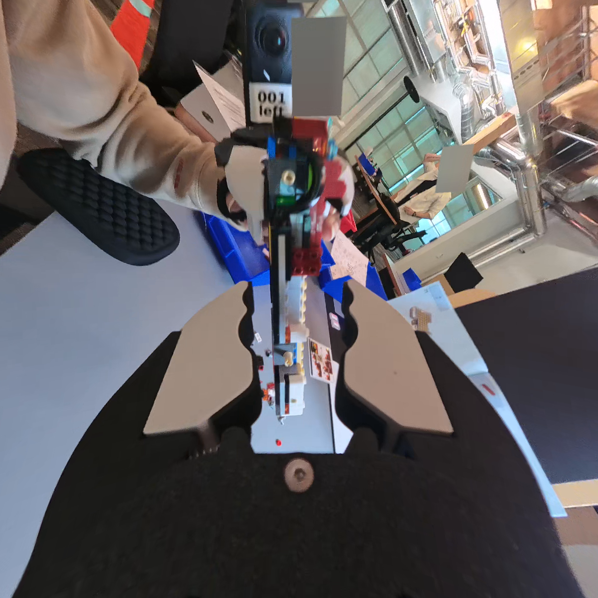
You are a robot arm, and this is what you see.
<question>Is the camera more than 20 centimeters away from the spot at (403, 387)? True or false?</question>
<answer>False.</answer>
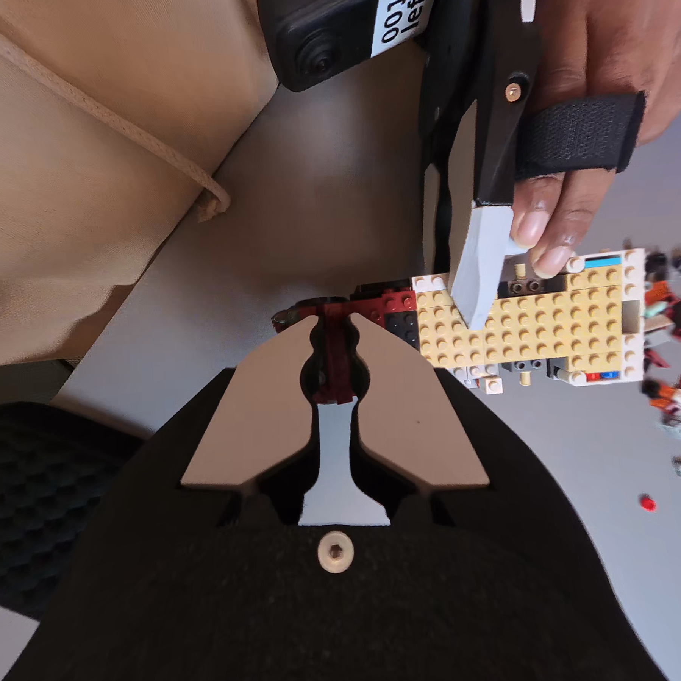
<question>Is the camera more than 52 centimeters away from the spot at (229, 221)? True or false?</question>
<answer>False.</answer>
